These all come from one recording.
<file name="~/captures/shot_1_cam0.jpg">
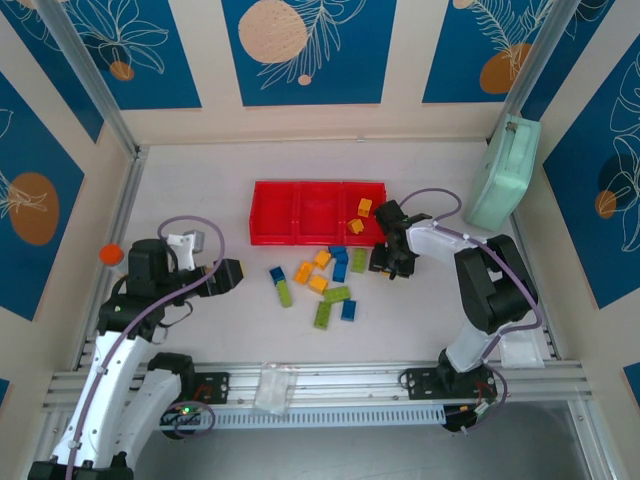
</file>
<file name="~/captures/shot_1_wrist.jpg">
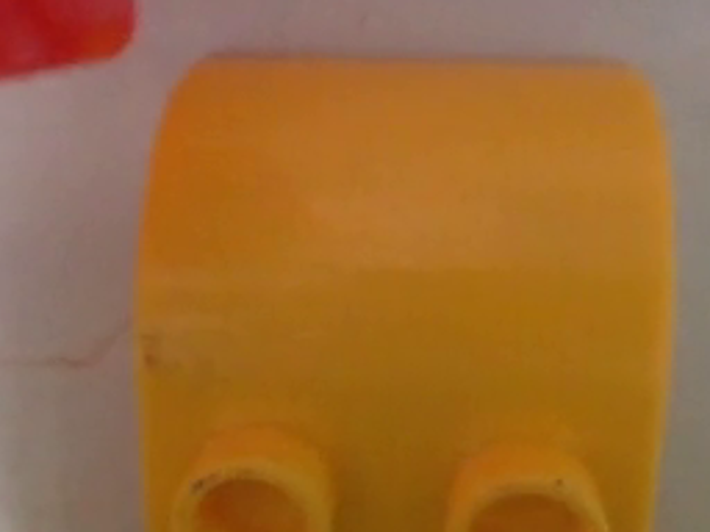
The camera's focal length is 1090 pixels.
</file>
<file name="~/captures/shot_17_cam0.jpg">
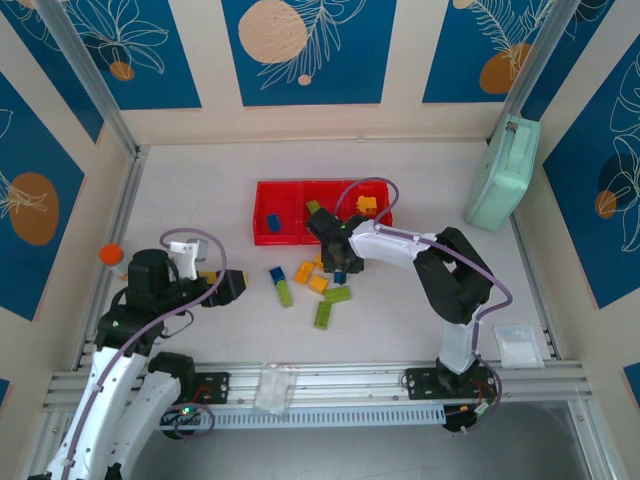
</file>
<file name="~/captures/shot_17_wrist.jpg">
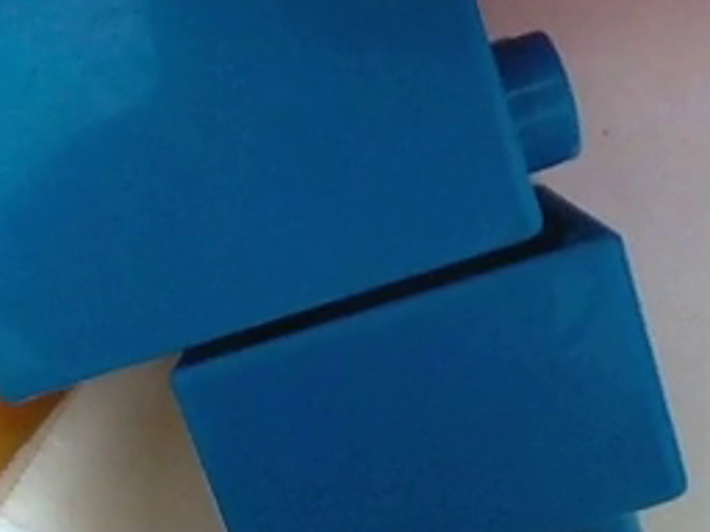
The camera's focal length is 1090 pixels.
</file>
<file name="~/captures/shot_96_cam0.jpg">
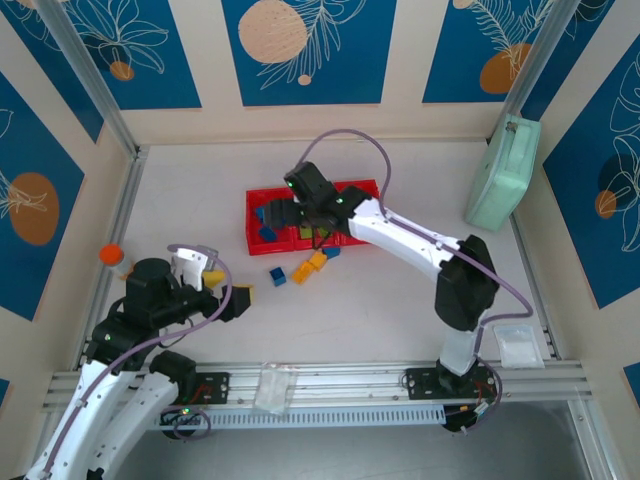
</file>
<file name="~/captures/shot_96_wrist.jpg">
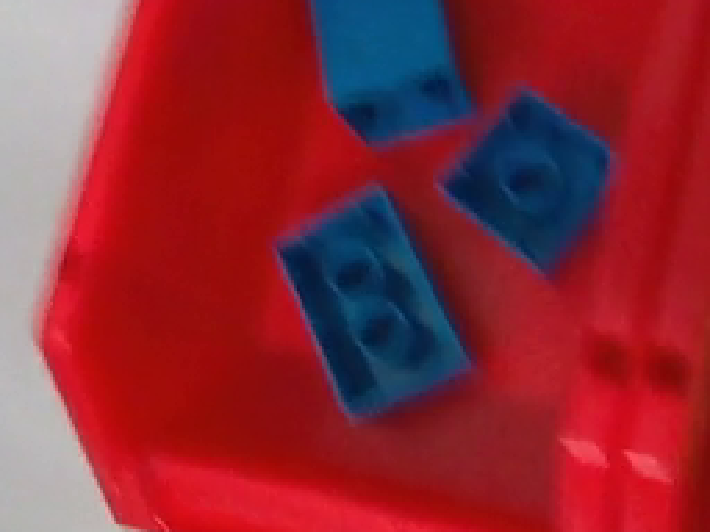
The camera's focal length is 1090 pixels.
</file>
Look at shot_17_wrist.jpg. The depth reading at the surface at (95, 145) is 71 mm.
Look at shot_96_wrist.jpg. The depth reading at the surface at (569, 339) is 265 mm.
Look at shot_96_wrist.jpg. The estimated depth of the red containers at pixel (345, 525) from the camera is 230 mm.
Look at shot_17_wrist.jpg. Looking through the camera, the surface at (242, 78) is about 70 mm away.
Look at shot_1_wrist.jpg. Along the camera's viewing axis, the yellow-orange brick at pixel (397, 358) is 66 mm out.
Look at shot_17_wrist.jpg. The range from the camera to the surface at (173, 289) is 72 mm.
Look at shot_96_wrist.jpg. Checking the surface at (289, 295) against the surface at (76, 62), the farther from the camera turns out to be the surface at (76, 62).
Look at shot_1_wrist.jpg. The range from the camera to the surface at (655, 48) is 75 mm.
